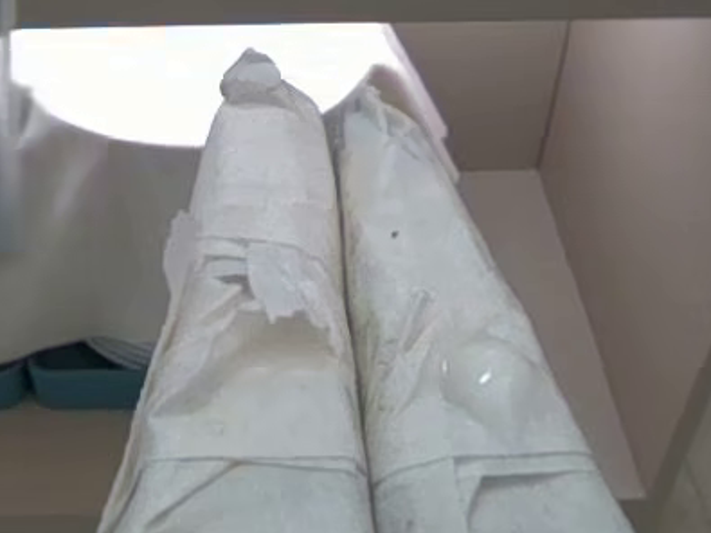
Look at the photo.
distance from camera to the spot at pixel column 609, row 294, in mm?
911 millimetres
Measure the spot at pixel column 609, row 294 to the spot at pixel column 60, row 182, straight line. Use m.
0.428 metres
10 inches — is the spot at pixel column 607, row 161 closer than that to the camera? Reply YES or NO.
NO
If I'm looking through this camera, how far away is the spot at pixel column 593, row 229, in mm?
947 millimetres
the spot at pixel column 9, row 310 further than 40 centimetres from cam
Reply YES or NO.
YES
